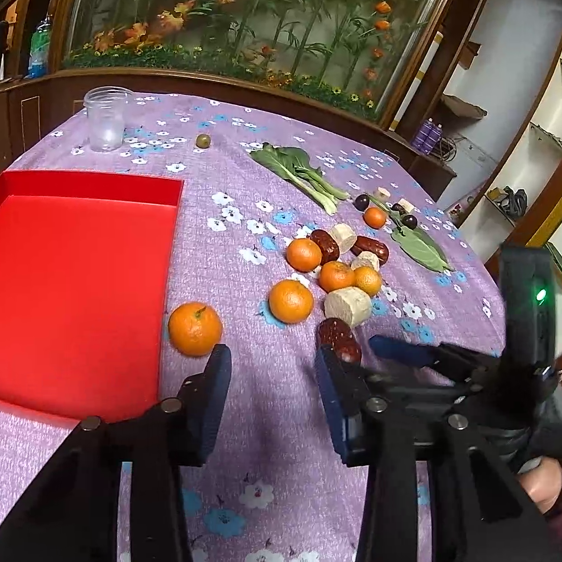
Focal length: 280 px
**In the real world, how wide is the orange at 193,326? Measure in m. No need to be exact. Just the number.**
0.04

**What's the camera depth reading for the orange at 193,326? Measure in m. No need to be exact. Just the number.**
0.17

